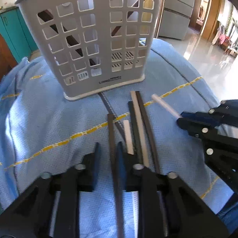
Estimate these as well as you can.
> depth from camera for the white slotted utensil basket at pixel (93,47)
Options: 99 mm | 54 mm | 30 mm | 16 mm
99 mm
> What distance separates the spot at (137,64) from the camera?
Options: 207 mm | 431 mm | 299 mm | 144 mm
144 mm
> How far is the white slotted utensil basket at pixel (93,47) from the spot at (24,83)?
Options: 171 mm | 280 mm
171 mm
